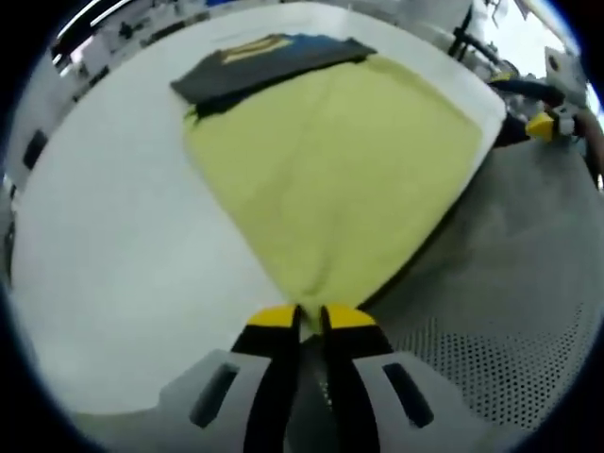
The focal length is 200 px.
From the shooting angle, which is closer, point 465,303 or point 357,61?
point 465,303

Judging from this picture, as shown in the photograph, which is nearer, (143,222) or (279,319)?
(279,319)

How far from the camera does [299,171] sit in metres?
0.16

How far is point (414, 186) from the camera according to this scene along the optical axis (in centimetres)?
15.9

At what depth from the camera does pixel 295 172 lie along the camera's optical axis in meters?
0.15

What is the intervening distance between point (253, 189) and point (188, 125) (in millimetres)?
121

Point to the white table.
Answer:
[104,237]

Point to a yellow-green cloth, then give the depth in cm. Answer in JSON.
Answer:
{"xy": [330, 161], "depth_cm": 16.1}

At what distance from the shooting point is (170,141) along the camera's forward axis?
0.554 feet

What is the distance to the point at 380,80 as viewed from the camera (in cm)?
22.6

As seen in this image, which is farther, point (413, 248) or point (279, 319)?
point (413, 248)

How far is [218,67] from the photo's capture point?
0.729 feet

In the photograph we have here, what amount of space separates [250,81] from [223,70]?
0.260 ft

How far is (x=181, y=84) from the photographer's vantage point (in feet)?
0.67

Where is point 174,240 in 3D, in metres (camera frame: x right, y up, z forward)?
(-0.107, -0.015, 0.133)

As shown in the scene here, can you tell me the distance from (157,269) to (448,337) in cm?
25.0

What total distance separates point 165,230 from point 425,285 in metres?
0.22

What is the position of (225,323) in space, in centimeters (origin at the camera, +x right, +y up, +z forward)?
(-5.7, -7.0, 11.6)

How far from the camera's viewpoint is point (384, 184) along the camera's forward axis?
0.16 meters
